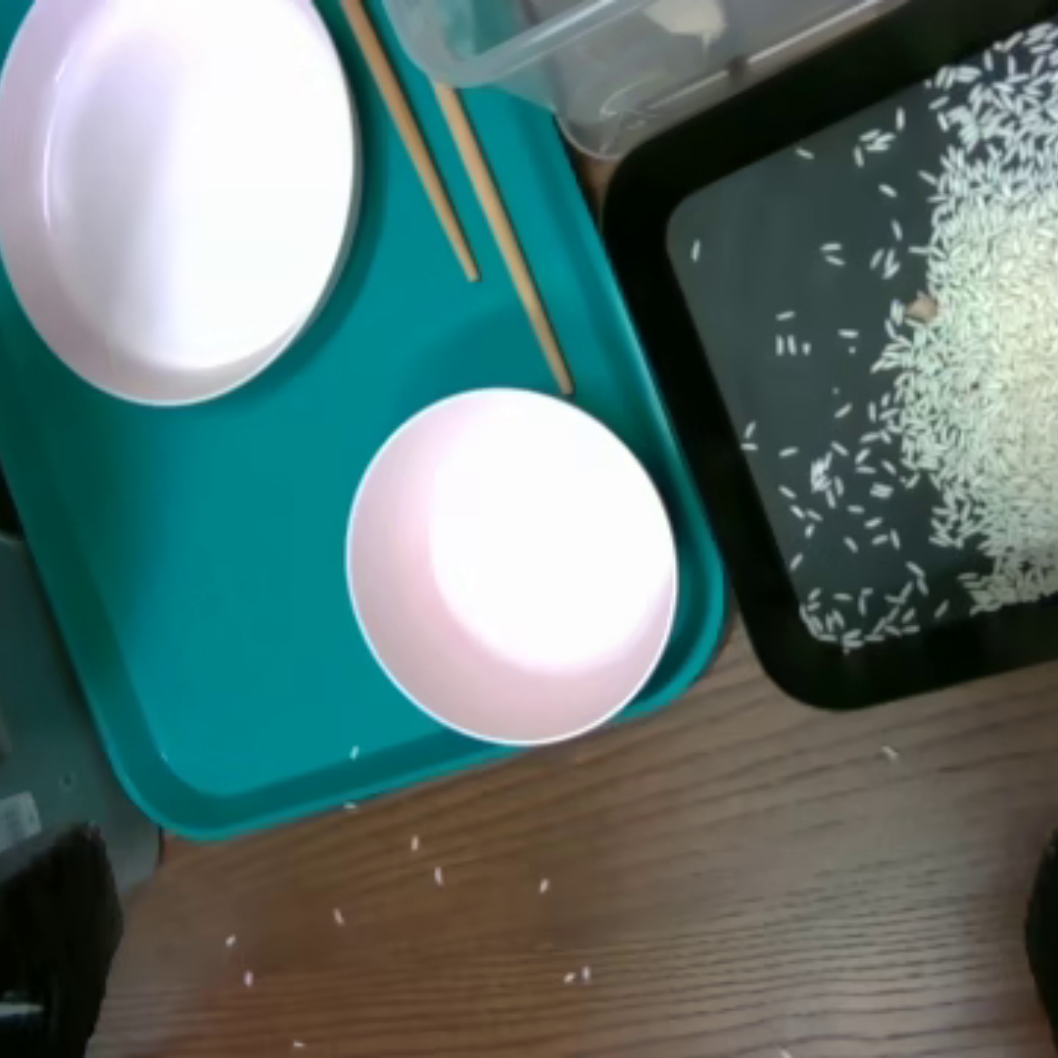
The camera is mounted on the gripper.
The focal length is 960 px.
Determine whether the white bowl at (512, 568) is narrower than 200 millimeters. yes
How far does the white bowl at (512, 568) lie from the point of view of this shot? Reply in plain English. The white bowl at (512, 568) appears at a camera distance of 363 millimeters.
